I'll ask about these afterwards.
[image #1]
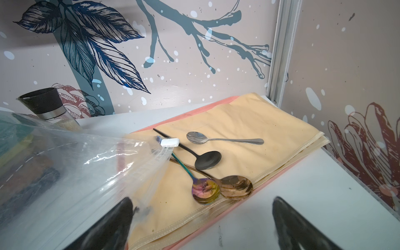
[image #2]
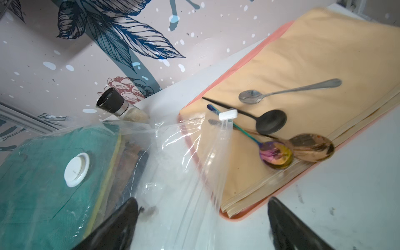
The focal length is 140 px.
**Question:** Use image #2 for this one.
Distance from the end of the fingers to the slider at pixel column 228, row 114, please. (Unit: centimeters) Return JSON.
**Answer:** {"estimate_cm": 16.2}

